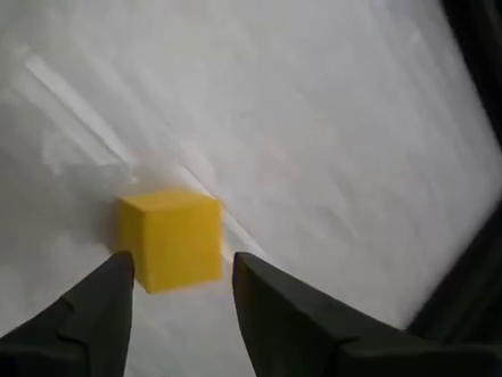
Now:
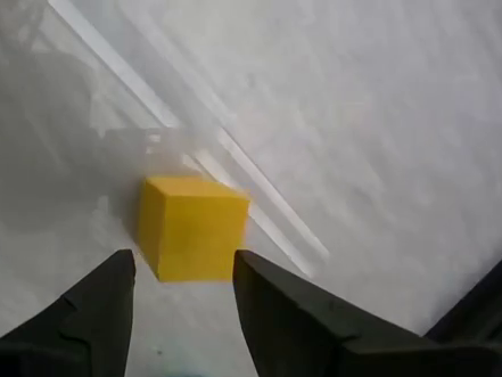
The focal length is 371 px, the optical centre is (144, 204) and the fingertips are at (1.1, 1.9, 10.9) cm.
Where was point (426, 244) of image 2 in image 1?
[386, 256]
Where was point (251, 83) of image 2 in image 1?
[214, 116]
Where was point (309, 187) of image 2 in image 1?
[274, 203]
